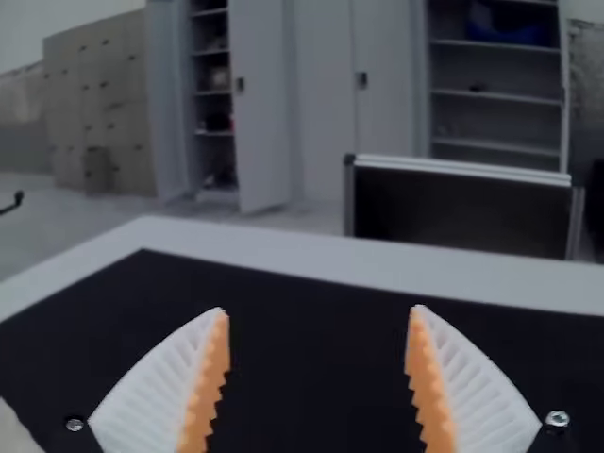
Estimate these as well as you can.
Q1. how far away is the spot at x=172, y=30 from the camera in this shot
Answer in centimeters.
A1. 395.7 cm

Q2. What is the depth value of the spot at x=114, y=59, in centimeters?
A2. 450.2 cm

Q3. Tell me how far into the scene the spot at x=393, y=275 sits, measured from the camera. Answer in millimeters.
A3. 955 mm

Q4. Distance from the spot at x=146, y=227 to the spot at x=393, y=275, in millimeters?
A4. 674 mm

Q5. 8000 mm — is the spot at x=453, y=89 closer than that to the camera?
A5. yes

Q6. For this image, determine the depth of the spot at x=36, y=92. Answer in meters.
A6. 5.245 m

